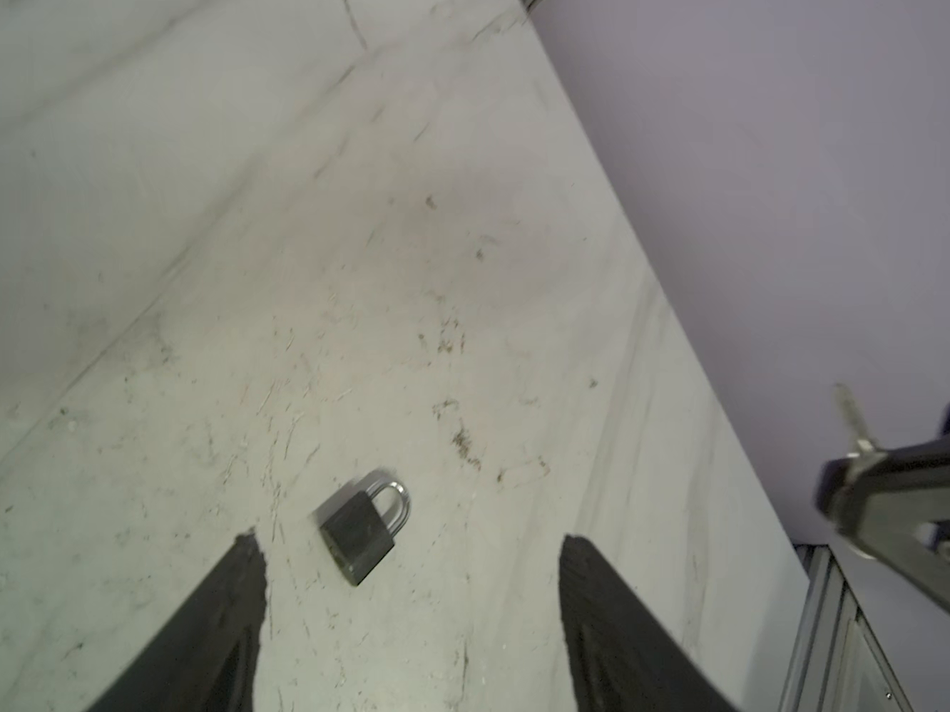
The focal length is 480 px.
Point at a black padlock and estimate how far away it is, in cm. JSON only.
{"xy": [357, 534], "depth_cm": 24.5}
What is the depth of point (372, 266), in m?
0.321
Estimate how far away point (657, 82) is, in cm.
55.0
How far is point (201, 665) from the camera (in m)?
0.066
